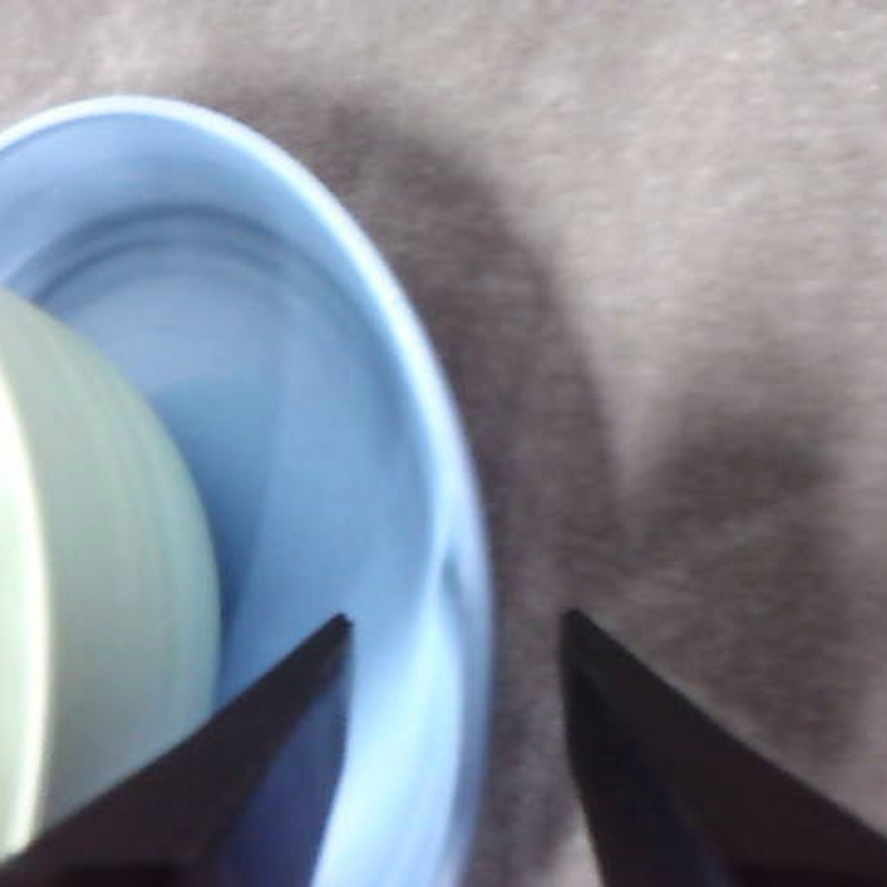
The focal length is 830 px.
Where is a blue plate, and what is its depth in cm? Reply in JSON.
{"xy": [148, 220], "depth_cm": 17.7}
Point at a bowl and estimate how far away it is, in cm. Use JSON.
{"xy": [37, 605], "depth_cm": 10.1}
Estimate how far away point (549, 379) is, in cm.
13.7
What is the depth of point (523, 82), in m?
0.14
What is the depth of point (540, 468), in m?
0.14
